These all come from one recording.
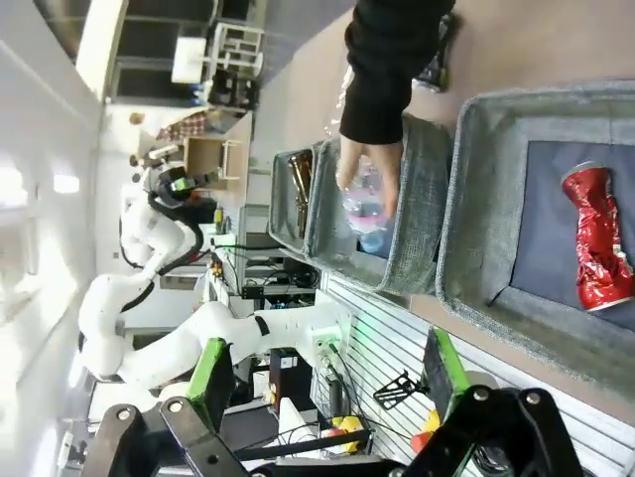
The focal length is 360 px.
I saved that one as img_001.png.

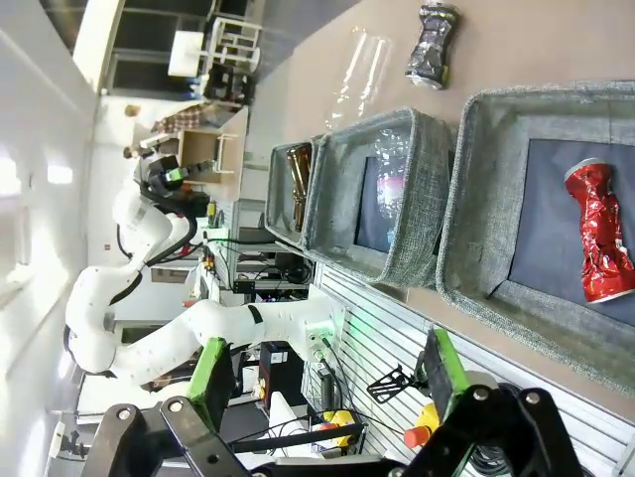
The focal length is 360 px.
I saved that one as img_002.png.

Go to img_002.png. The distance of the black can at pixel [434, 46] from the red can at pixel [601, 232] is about 0.3 metres.
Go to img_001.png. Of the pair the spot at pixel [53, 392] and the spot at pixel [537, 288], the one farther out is the spot at pixel [53, 392].
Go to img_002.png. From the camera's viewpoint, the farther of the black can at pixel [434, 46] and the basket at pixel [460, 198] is the black can.
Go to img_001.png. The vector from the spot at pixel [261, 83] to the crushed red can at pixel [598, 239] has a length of 4.7 metres.
